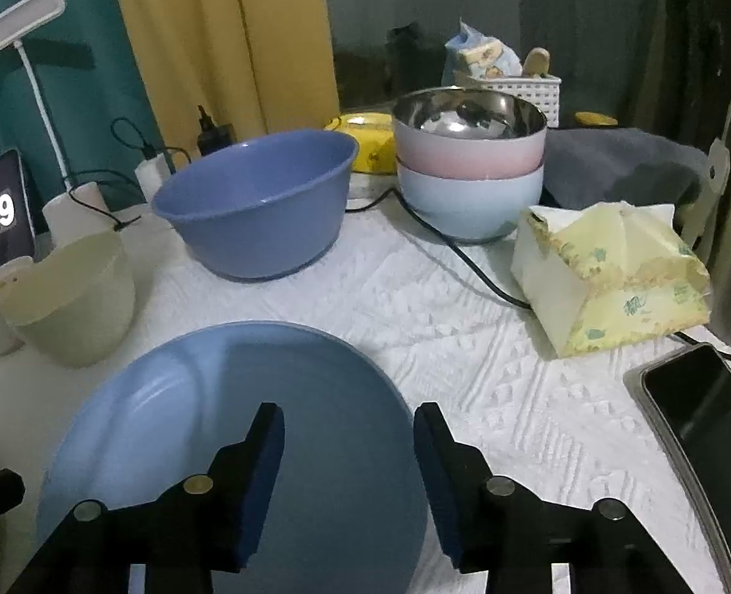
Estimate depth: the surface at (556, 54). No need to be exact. 69 centimetres.
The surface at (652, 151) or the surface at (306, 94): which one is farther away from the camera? The surface at (306, 94).
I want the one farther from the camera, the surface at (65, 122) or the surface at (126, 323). The surface at (65, 122).
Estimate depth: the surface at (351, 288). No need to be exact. 28 centimetres.
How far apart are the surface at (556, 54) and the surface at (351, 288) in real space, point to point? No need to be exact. 84 centimetres.
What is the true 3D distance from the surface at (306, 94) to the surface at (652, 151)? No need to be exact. 38 centimetres.
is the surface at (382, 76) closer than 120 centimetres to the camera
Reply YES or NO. YES.
